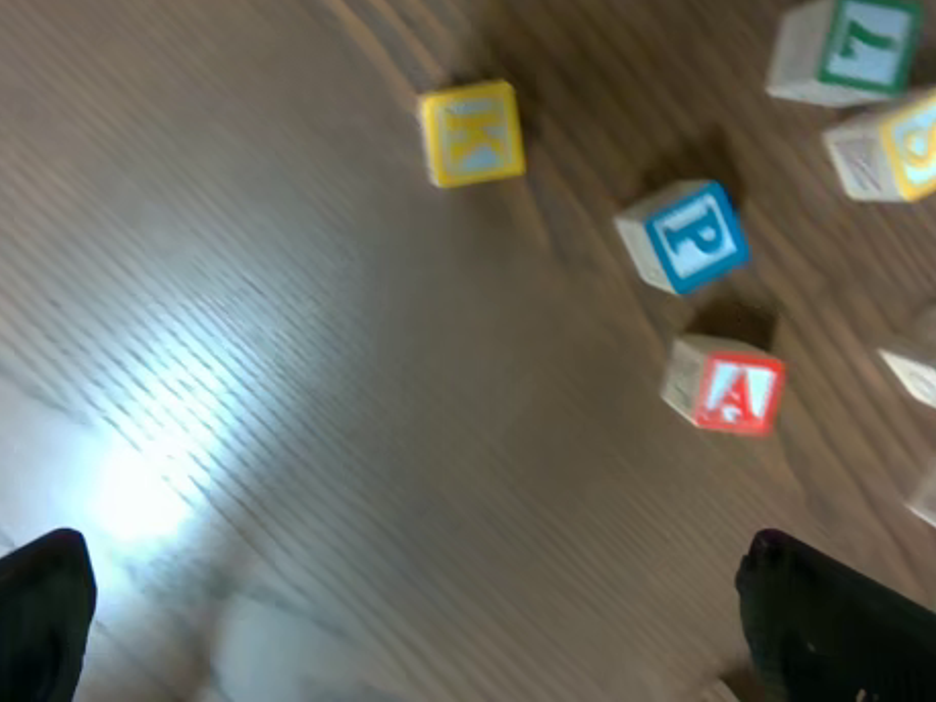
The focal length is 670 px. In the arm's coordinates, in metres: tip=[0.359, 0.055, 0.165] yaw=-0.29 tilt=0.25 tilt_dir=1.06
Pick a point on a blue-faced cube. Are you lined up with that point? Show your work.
Blue-faced cube: pixel (680, 229)
Spot straight below the gripper: (384, 330)
Offset right in the picture ≈ 0.102 m
Offset up in the picture ≈ 0.043 m
Picture right, in the arm's axes = (cos(yaw), sin(yaw)) = (cos(-0.29), sin(-0.29)) = (0.958, -0.286)
Picture up, in the arm's axes = (-sin(yaw), cos(yaw)) = (0.286, 0.958)
Move = offset right × picture right + offset up × picture up = 0.102 × (0.958, -0.286) + 0.043 × (0.286, 0.958) = (0.110, 0.012) m
Target = tip + move = (0.359, 0.055) + (0.110, 0.012) = (0.469, 0.067) m
Length of the move = √(0.110² + 0.012²) = 0.111 m
Lined up (within 0.02 m)? 0.111 ≥ 0.02, so no
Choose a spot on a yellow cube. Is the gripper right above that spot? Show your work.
Yellow cube: pixel (468, 113)
Spot straight below the gripper: (384, 330)
Offset right in the picture ≈ 0.027 m
Offset up in the picture ≈ 0.080 m
Picture right, in the arm's axes = (cos(yaw), sin(yaw)) = (cos(-0.29), sin(-0.29)) = (0.958, -0.286)
Picture up, in the arm's axes = (-sin(yaw), cos(yaw)) = (0.286, 0.958)
Move = offset right × picture right + offset up × picture up = 0.027 × (0.958, -0.286) + 0.080 × (0.286, 0.958) = (0.049, 0.069) m
Target = tip + move = (0.359, 0.055) + (0.049, 0.069) = (0.408, 0.124) m
Length of the move = √(0.049² + 0.069²) = 0.085 m
Lined up (within 0.02 m)? 0.085 ≥ 0.02, so no
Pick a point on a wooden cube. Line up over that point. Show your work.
Wooden cube: pixel (847, 35)
Spot straight below the gripper: (384, 330)
Offset right in the picture ≈ 0.152 m
Offset up in the picture ≈ 0.106 m
Picture right, in the arm's axes = (cos(yaw), sin(yaw)) = (cos(-0.29), sin(-0.29)) = (0.958, -0.286)
Picture up, in the arm's axes = (-sin(yaw), cos(yaw)) = (0.286, 0.958)
Move = offset right × picture right + offset up × picture up = 0.152 × (0.958, -0.286) + 0.106 × (0.286, 0.958) = (0.176, 0.058) m
Target = tip + move = (0.359, 0.055) + (0.176, 0.058) = (0.535, 0.113) m
Length of the move = √(0.176² + 0.058²) = 0.185 m
Lined up before moving (within 0.02 m)? 0.185 ≥ 0.02, so no
